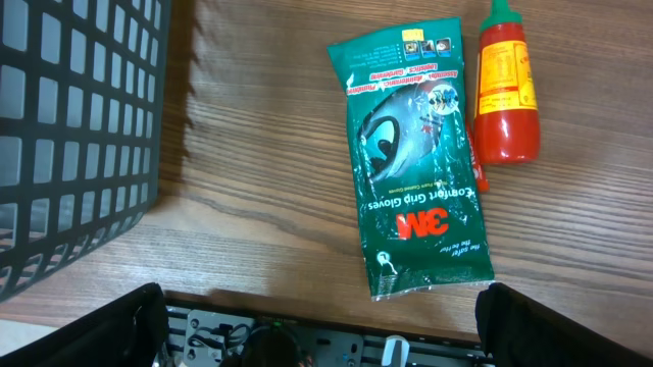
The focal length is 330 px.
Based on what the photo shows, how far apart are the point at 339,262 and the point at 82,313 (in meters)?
0.318

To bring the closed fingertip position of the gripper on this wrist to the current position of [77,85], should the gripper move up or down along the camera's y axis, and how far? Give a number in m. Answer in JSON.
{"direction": "up", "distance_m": 0.100}

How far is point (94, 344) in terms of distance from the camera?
0.067m

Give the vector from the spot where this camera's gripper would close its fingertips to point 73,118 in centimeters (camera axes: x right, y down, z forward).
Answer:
(-17.0, -7.8, 12.6)

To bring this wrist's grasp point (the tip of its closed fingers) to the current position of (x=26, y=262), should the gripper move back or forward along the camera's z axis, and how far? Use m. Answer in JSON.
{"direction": "forward", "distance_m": 0.101}

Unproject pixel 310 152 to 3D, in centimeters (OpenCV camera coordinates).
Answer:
(-2.0, -3.6, 38.2)

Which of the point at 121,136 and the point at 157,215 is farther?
the point at 157,215

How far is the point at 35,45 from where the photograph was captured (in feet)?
0.605

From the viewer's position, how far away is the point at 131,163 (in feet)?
0.998

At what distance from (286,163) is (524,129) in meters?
0.250

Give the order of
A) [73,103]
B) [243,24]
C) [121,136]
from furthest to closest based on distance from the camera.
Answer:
[243,24], [121,136], [73,103]

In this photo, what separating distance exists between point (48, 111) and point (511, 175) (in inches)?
16.71

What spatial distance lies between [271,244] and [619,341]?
429 mm

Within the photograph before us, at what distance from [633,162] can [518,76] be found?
19.3cm

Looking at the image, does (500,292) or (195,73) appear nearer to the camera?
(500,292)

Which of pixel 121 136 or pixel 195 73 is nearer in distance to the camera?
pixel 121 136

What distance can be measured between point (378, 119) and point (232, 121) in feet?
0.545

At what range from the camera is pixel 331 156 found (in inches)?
15.05

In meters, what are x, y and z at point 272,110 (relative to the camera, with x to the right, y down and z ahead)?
(-0.063, -0.084, 0.380)

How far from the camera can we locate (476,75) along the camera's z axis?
0.374m

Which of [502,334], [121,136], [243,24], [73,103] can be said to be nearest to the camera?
[502,334]

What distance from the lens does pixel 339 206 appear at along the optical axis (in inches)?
15.18

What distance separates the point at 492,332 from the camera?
9.4 cm

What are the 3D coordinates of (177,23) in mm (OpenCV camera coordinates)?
(-172, -183, 375)

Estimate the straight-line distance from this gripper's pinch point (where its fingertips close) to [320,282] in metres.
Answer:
0.307

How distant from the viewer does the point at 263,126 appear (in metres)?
0.381

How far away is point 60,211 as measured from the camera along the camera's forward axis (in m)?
0.219
